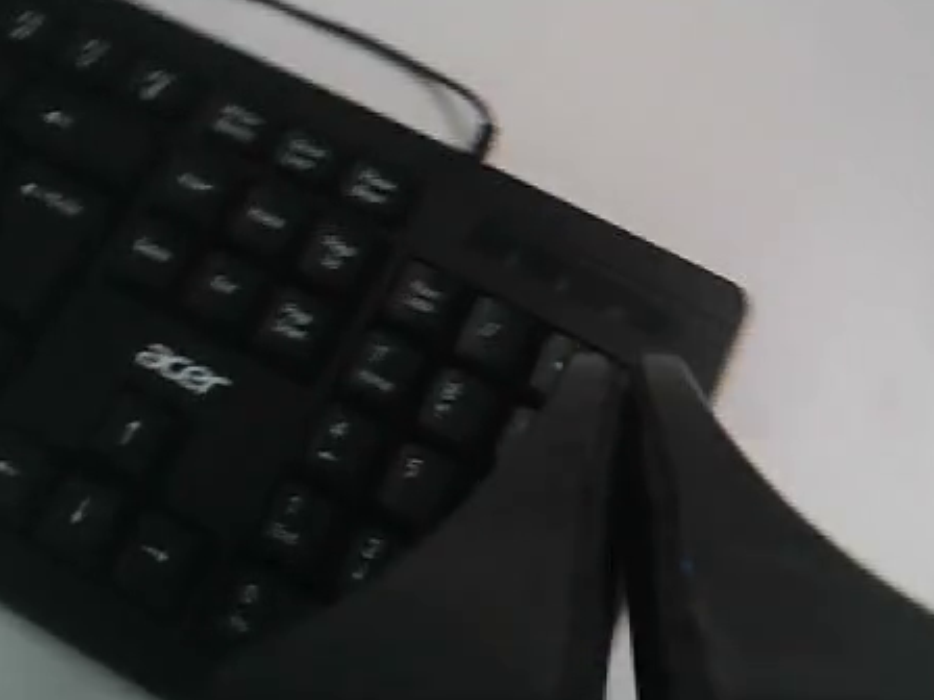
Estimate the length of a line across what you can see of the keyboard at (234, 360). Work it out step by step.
Actual size ≈ 13.1 cm
Edge pixels: (96, 658), (354, 105)
Apparent size = √((354 - 96)² + (658 - 105)²) = 610 px
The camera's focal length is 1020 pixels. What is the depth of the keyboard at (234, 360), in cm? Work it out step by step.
Distance from the camera = focal length · actual size / apparent size = 1020 · 13.1 / 610 = 21.9 cm
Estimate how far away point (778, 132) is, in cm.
28.8
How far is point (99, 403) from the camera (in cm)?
22.2
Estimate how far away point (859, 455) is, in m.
0.258
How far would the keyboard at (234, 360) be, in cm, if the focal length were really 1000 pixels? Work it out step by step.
Distance from the camera = focal length · actual size / apparent size = 1000 · 13.1 / 610 = 21.5 cm
